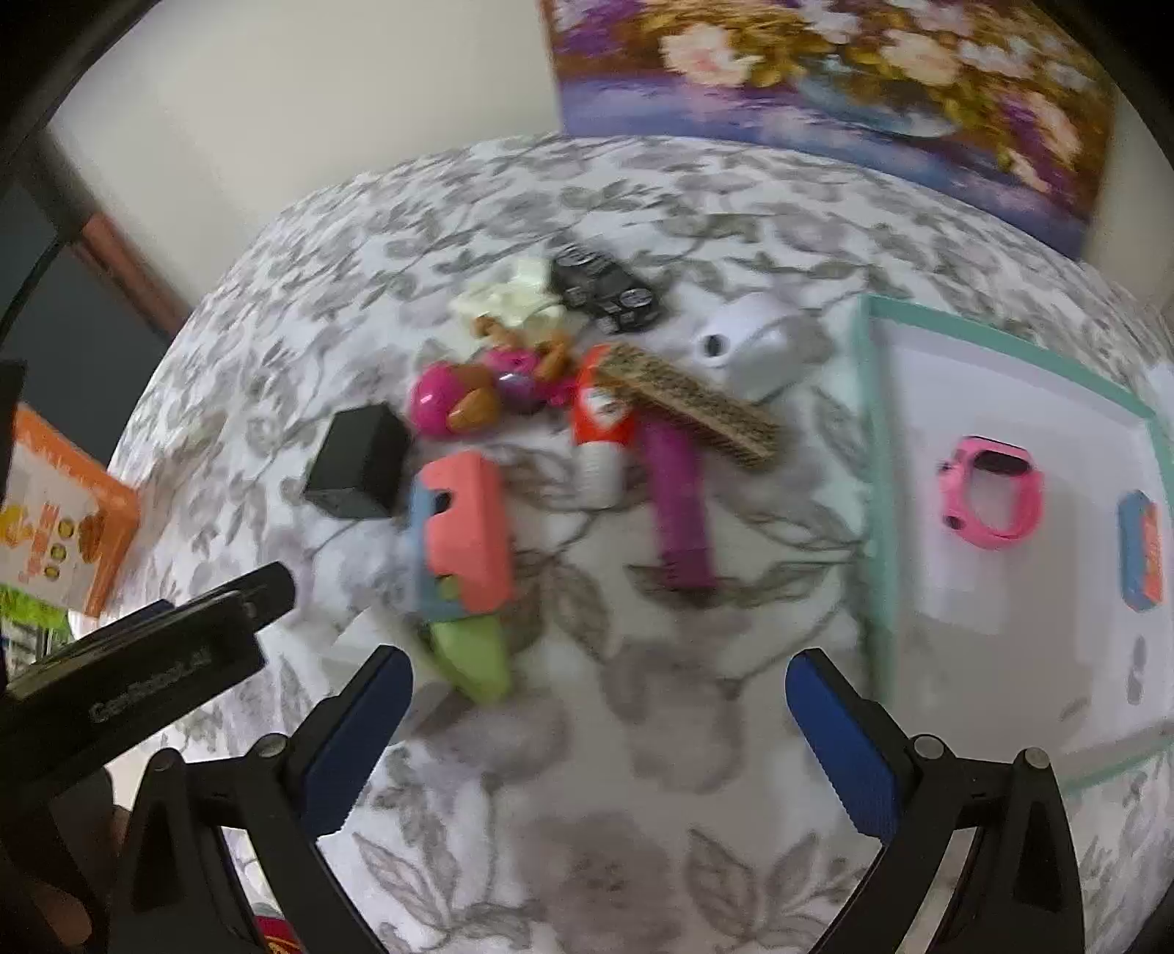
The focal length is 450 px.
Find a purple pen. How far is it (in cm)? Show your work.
Pixel: (670, 452)
Endpoints: (653, 504), (702, 494)
Apparent size = √((702 − 653)² + (504 − 494)²) = 50 px
Actual size ≈ 2.0 cm
Depth = focal length × actual size / apparent size = 450 × 2.0 / 50 = 18.0 cm
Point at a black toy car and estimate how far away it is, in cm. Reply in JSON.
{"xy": [588, 279], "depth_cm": 21.2}
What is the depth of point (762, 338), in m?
0.173
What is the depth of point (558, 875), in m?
0.134
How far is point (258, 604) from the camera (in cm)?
11.7
